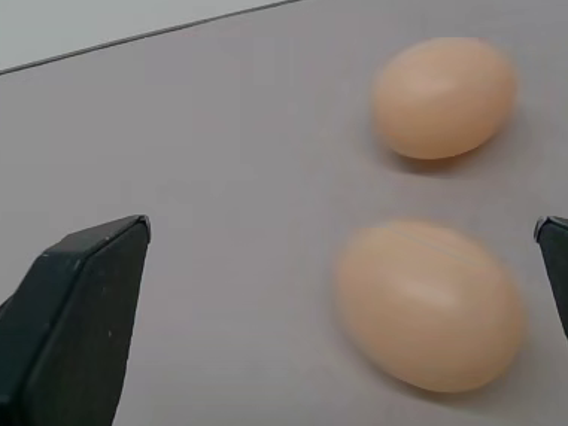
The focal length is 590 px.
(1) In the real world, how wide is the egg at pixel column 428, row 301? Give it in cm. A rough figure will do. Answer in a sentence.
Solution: The physical width of the egg at pixel column 428, row 301 comes out to 5 cm.
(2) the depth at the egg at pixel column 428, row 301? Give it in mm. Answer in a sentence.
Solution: The egg at pixel column 428, row 301 appears at a camera distance of 134 mm.
